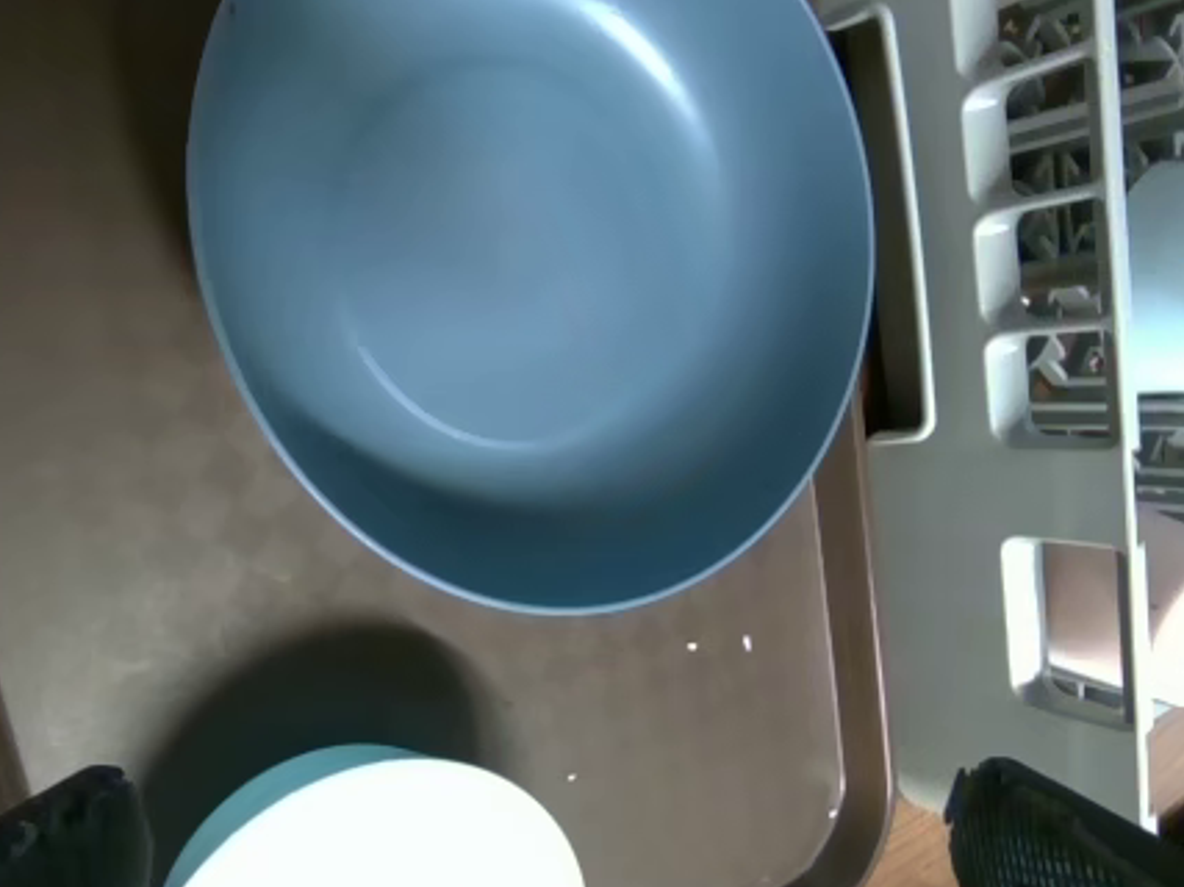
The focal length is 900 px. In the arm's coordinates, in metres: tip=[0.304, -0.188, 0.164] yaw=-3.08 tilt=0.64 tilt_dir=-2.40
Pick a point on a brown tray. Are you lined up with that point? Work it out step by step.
Brown tray: pixel (151, 625)
Spot straight below the gripper: (224, 577)
Offset right in the image ≈ -0.018 m
Offset up in the image ≈ -0.011 m
Image right, in the arm's axes = (cos(yaw), sin(yaw)) = (cos(-3.08), sin(-3.08)) = (-0.998, -0.062)
Image up, in the arm's axes = (-sin(yaw), cos(yaw)) = (0.062, -0.998)
Move = offset right × image right + offset up × image up = -0.018 × (-0.998, -0.062) + (-0.011) × (0.062, -0.998) = (0.017, 0.012) m
Goal = tip + move = (0.304, -0.188) + (0.017, 0.012) = (0.321, -0.176) m
Length of the move = √(0.017² + 0.012²) = 0.021 m
Lined up (within 0.02 m)? 0.021 ≥ 0.02, so no
